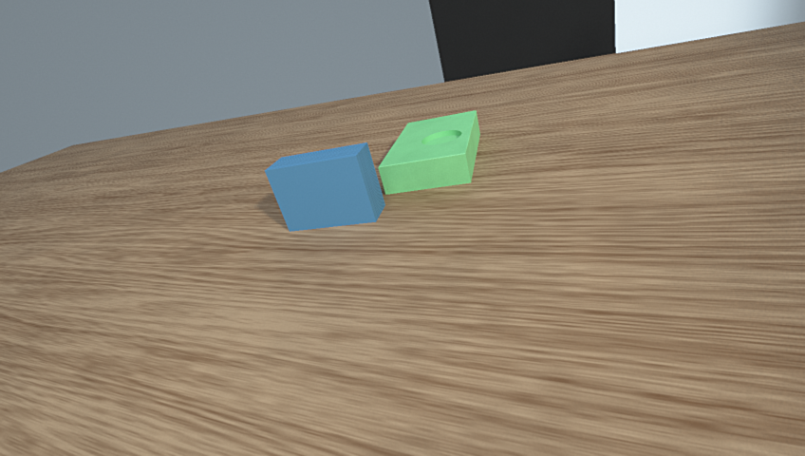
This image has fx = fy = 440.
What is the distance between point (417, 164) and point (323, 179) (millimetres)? 63
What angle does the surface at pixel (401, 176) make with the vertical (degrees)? 0
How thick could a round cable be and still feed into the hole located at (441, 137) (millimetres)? 29
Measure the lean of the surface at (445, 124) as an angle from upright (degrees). 90
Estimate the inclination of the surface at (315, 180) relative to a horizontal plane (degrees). 90
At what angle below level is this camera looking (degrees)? 27
